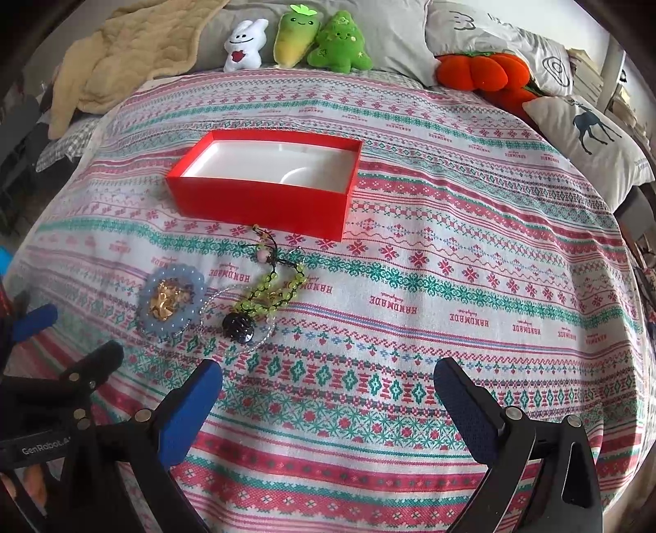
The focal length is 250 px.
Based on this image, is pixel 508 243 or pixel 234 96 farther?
pixel 234 96

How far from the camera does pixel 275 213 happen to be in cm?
21.0

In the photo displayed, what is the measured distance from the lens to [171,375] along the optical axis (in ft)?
0.49

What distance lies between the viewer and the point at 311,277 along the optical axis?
20.2cm

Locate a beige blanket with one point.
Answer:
(135, 53)

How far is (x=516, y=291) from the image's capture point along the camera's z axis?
0.682 feet

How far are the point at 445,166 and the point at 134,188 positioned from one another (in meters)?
0.42

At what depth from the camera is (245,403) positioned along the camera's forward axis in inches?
5.88

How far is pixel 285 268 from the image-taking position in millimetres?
208

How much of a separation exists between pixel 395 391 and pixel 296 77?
1.718 ft

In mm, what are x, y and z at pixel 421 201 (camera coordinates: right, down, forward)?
(100, -94, 248)

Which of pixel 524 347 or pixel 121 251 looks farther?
pixel 121 251

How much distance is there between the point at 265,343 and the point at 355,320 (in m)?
0.07

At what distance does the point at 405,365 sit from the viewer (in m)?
0.18

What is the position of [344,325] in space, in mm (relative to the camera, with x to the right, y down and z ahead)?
(12, 27, 187)

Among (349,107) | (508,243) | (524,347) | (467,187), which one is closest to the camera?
(524,347)

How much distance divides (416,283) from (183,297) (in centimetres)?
19.8

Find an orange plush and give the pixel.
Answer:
(480,70)

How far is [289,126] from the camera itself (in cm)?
29.3
